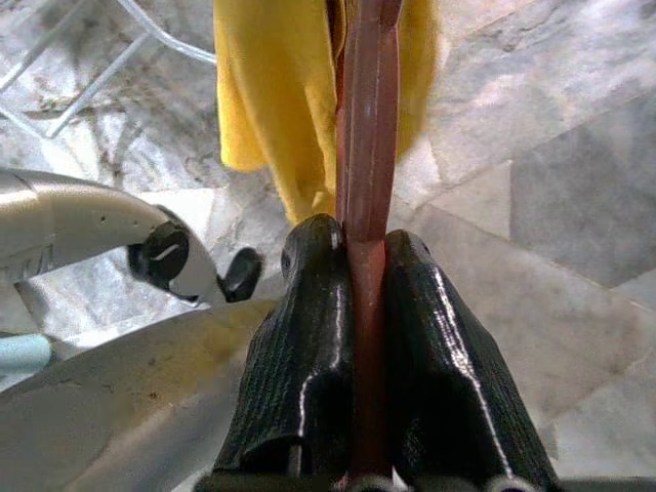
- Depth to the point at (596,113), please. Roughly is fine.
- 82 centimetres
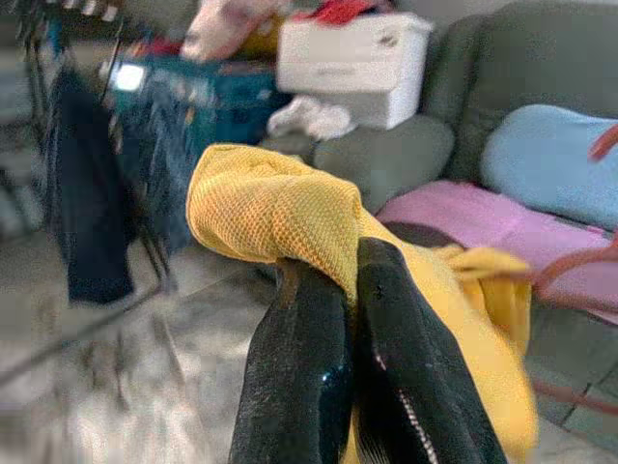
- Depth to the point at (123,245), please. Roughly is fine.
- 85 centimetres
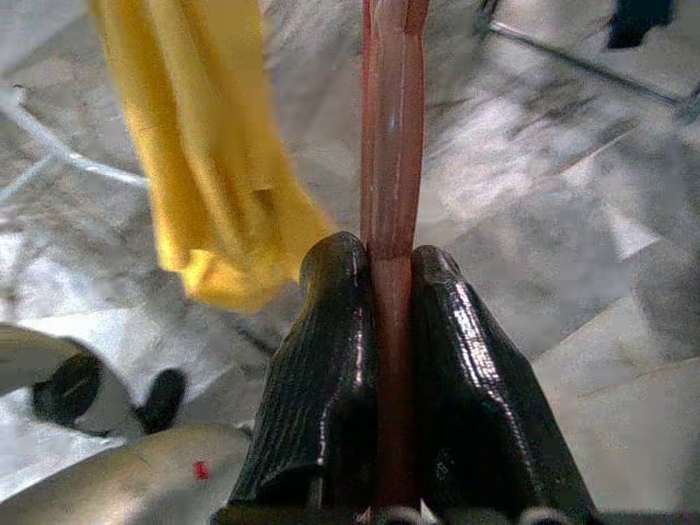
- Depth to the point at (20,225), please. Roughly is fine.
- 100 centimetres
